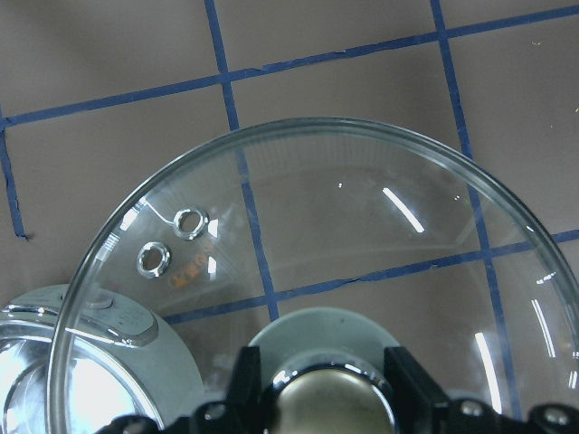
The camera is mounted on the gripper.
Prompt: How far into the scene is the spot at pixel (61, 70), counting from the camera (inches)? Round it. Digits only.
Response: 17

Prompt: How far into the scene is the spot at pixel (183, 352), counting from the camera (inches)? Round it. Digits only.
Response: 14

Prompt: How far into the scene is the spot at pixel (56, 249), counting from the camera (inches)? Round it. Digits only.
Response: 17

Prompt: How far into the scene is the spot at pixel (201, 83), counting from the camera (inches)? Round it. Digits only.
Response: 17

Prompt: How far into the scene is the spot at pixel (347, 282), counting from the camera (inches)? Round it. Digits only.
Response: 17

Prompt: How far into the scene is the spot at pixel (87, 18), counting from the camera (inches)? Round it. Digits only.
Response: 17

